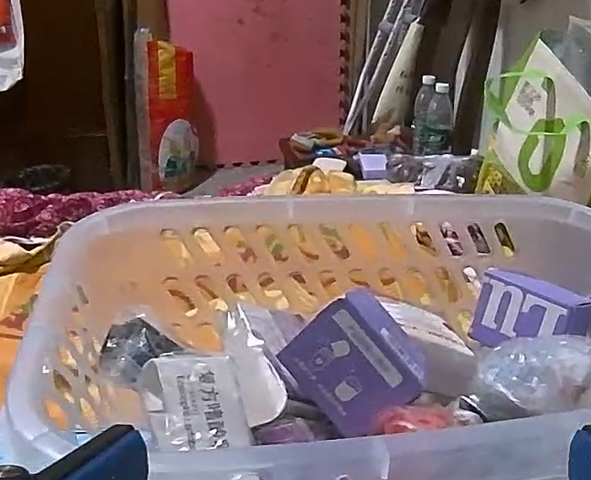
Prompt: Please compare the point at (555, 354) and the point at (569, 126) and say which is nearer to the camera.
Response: point at (555, 354)

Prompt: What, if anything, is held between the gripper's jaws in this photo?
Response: No object is visibly held between the gripper's jaws.

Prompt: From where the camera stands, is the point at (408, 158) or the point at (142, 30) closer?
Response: point at (408, 158)

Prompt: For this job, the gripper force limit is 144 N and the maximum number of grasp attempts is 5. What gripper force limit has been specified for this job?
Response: 144 N

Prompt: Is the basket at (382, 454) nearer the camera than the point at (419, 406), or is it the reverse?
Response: basket at (382, 454)

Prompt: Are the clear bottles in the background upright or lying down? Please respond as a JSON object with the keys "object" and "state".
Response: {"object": "clear bottles", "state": "upright"}

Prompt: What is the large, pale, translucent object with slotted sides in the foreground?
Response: It is a plastic basket.

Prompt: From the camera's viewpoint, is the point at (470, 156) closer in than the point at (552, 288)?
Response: No.

